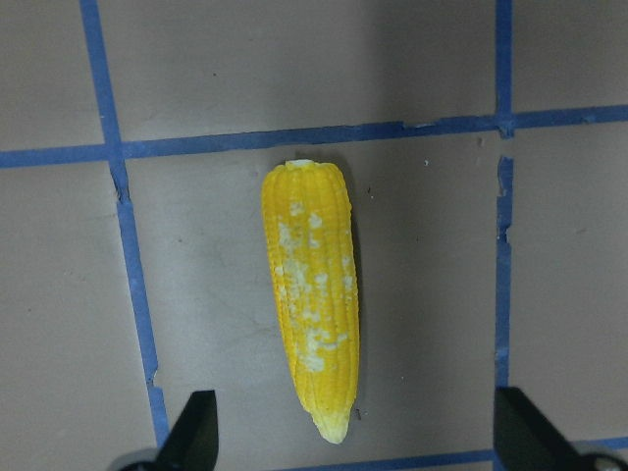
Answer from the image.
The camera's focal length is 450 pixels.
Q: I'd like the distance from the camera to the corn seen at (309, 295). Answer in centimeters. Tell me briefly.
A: In this image, the depth of the corn seen at (309, 295) is roughly 24.7 cm.
